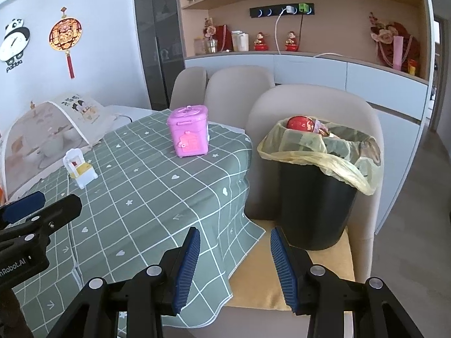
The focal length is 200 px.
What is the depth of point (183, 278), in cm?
8.1
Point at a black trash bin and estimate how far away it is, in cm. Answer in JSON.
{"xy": [313, 204], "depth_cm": 38.0}
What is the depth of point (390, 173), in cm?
83.9
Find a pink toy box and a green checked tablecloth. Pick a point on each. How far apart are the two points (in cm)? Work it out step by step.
Pink toy box: pixel (189, 132), depth ≈ 38.5 cm
Green checked tablecloth: pixel (143, 198), depth ≈ 32.8 cm
Offset across the image ≈ 14.4 cm
Depth offset = 38.5 - 32.8 = 5.7 cm
Straight-line distance = √(offset across the image² + depth offset²) = √(14.4² + 5.7²) = 15.5 cm
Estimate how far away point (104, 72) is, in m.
1.592
